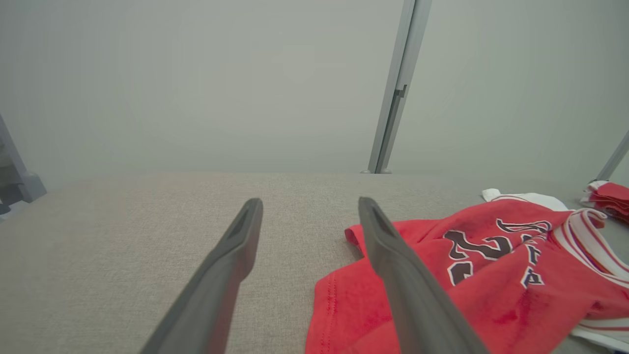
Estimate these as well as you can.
**Question:** Who's farther from the camera here, the garment at [491, 275] or the spot at pixel [63, 168]? Use a full sentence.
**Answer:** Looking at the garment at [491, 275] and the spot at pixel [63, 168], the one further back is the spot at pixel [63, 168].

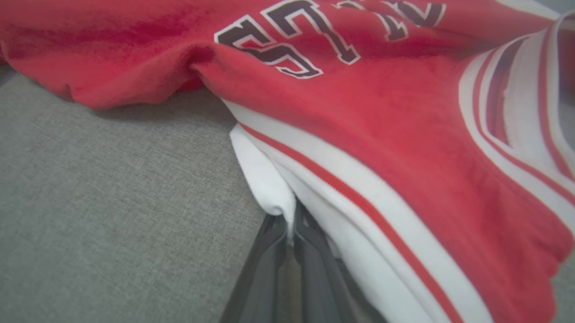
**Question:** Who's farther from the camera here, the spot at pixel [51, 264] or the spot at pixel [61, 147]? Use a full sentence.
**Answer:** Looking at the spot at pixel [51, 264] and the spot at pixel [61, 147], the one further back is the spot at pixel [61, 147].

